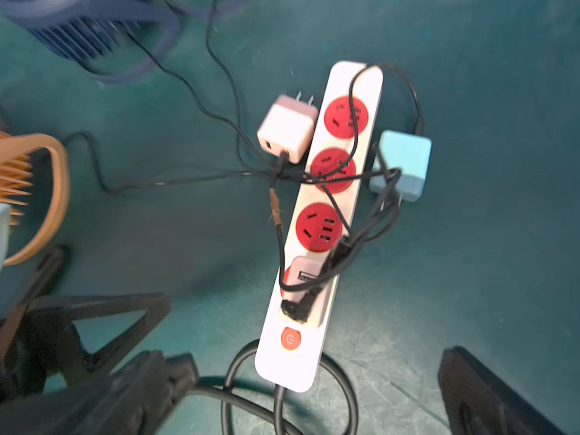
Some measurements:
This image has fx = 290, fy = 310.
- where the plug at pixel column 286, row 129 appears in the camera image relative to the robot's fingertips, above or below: Above.
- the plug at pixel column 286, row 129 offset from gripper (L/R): Left 1.3 centimeters.
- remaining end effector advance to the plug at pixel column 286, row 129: 20.8 centimeters.
